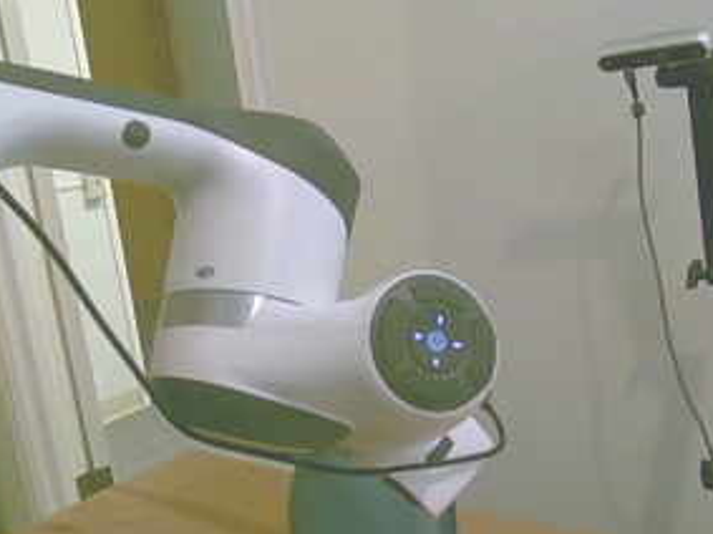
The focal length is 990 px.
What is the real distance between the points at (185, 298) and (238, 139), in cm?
8.7
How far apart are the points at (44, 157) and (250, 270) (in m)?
0.116
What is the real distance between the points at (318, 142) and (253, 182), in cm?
4.3
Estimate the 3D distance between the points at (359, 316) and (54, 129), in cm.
16.9
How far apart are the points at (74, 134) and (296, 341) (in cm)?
14.5
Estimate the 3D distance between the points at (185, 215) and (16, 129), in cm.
10.4
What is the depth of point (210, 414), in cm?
49.8
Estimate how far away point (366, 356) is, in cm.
47.0
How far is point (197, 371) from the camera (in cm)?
49.2
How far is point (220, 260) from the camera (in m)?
0.504
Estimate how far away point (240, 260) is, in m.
0.503
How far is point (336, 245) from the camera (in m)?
0.534
